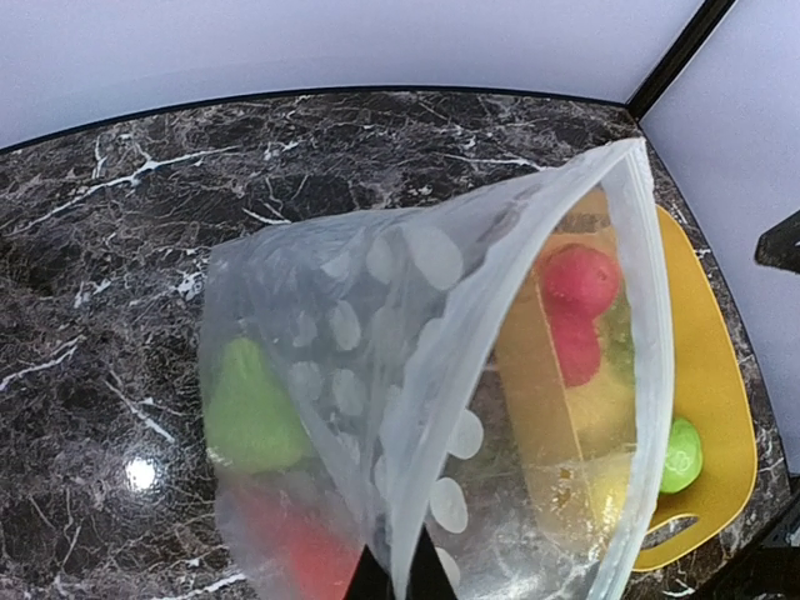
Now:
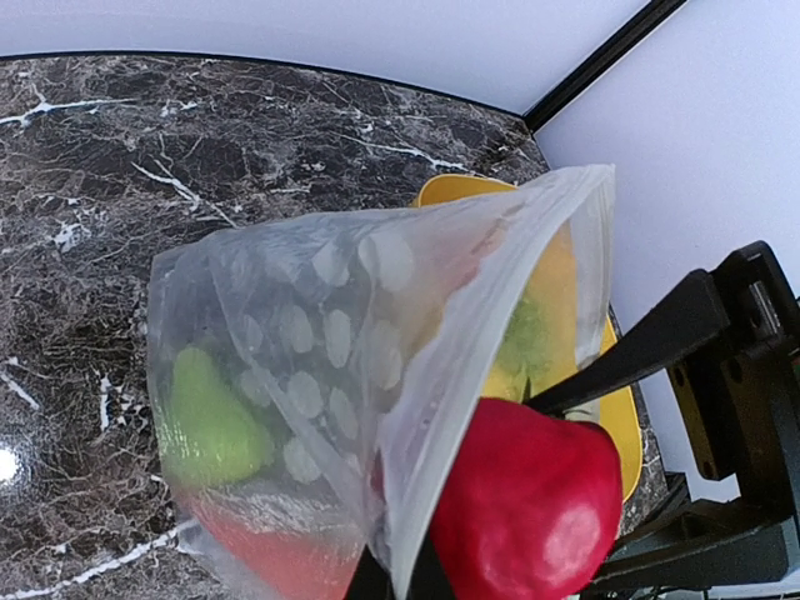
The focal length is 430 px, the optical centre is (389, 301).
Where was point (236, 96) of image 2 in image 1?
[335, 130]
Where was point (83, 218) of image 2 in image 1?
[202, 266]
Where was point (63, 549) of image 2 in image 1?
[196, 563]
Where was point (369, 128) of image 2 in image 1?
[471, 143]
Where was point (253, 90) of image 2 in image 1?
[350, 121]
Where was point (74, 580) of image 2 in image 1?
[205, 589]
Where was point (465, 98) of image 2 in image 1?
[564, 94]
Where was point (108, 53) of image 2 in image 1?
[202, 104]
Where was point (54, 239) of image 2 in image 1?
[177, 288]
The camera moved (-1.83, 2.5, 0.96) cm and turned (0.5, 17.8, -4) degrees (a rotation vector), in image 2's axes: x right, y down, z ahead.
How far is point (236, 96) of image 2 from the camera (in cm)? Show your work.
In image 1: (335, 130)
Lens distortion: too large to triangulate
Depth: about 42.4 cm
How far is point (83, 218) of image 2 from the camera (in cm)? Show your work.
In image 1: (202, 266)
Lens distortion: too large to triangulate
Depth: about 29.5 cm
